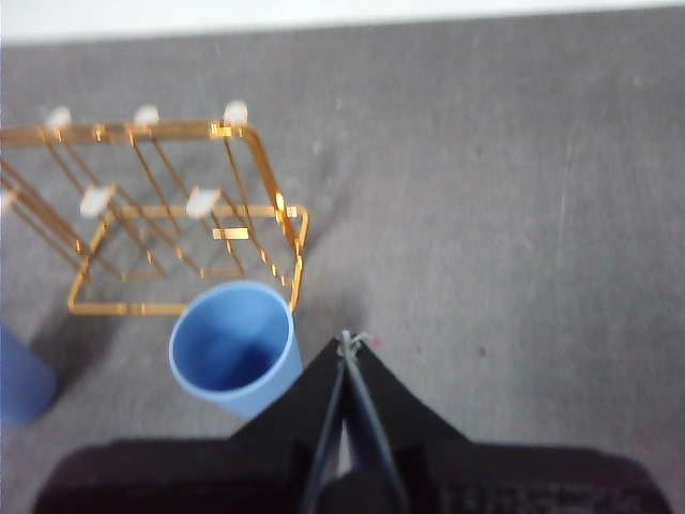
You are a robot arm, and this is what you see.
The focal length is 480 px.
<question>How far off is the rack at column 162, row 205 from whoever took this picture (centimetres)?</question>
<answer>Around 54.1cm.</answer>
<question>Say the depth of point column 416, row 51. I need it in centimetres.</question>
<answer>65.1cm or so.</answer>
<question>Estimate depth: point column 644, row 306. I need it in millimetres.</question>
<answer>Depth: 411mm.</answer>
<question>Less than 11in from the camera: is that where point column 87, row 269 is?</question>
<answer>no</answer>
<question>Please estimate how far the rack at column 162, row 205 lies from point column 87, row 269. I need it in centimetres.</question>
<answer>Around 10.2cm.</answer>
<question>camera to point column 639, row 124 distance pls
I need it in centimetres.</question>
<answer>52.9cm or so.</answer>
